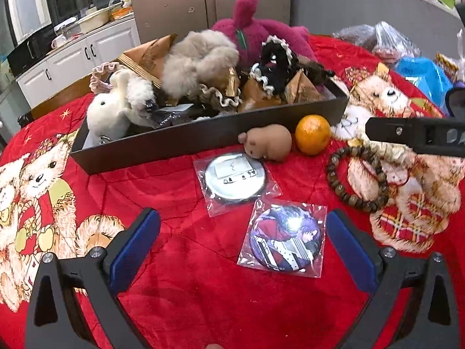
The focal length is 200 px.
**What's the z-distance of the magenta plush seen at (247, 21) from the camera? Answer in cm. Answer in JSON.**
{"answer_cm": 22.5}

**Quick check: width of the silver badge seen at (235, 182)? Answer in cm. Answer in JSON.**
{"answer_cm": 5.5}

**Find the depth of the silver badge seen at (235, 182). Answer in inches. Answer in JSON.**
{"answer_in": 6.8}

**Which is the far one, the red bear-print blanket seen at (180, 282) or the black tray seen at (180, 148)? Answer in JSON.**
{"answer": "black tray"}

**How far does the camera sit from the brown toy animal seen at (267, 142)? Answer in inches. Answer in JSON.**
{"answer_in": 6.9}

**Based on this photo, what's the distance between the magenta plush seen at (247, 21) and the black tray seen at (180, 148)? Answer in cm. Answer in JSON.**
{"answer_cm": 18.3}

